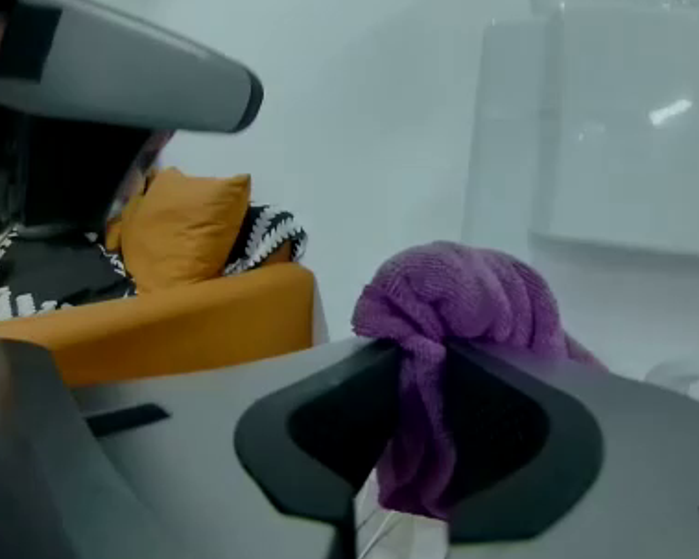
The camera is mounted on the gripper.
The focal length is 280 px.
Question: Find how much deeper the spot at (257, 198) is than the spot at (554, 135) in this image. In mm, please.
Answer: 446 mm.

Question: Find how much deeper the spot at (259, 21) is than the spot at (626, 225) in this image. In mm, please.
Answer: 377 mm.

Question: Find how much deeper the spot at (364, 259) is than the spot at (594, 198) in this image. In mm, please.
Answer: 310 mm.

